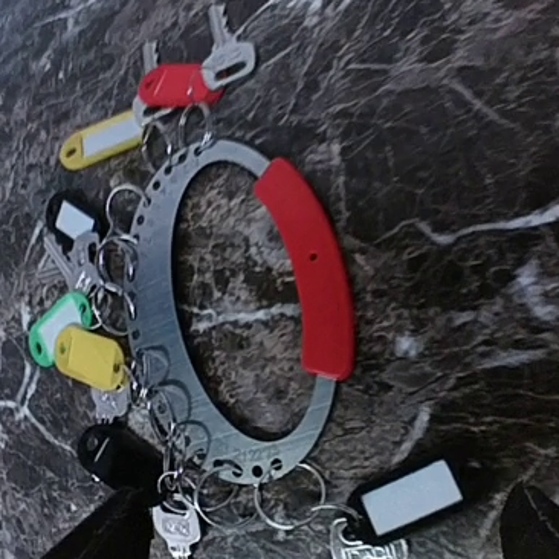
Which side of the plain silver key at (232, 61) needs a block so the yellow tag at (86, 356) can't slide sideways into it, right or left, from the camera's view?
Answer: Left.
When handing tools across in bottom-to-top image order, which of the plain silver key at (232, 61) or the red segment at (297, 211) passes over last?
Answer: The plain silver key.
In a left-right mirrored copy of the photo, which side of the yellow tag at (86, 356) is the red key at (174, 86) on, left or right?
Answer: Left.
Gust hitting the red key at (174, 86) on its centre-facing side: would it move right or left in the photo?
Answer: Left.
